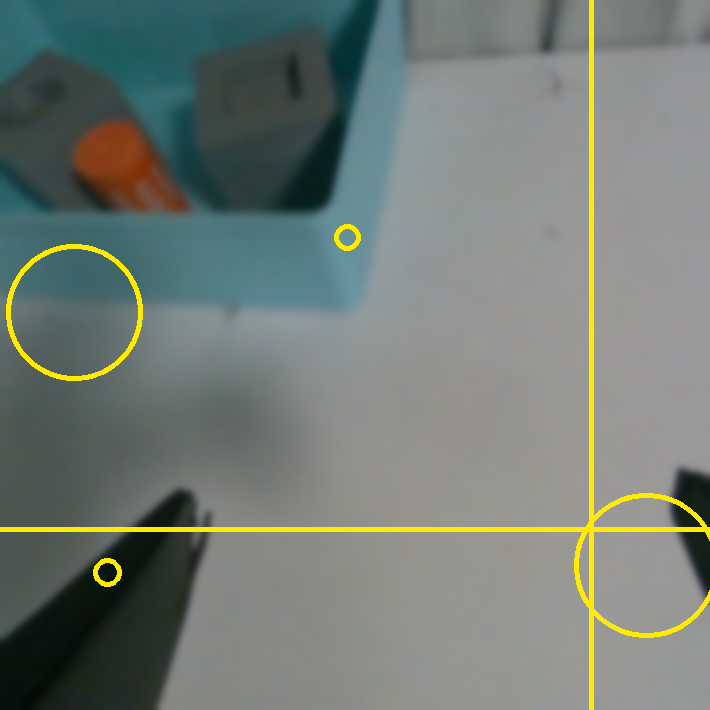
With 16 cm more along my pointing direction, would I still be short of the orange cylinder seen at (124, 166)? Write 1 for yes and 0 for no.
1
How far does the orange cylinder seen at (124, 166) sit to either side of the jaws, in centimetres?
left: 15.6
